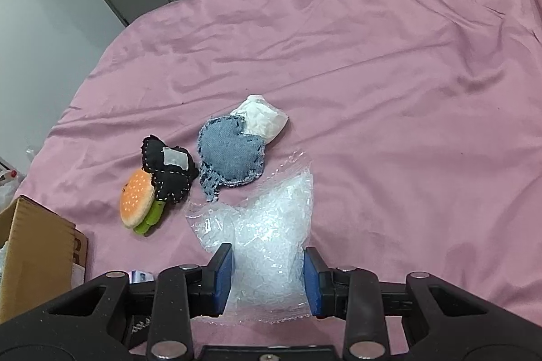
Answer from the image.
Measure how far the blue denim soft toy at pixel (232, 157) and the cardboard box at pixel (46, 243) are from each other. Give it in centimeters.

roughly 19.5 cm

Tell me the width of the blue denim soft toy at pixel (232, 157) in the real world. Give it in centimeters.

roughly 5.1 cm

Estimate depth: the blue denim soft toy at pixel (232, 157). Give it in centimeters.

roughly 25.6 cm

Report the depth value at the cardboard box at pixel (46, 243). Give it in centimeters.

roughly 26.0 cm

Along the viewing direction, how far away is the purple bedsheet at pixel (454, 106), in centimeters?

roughly 23.0 cm

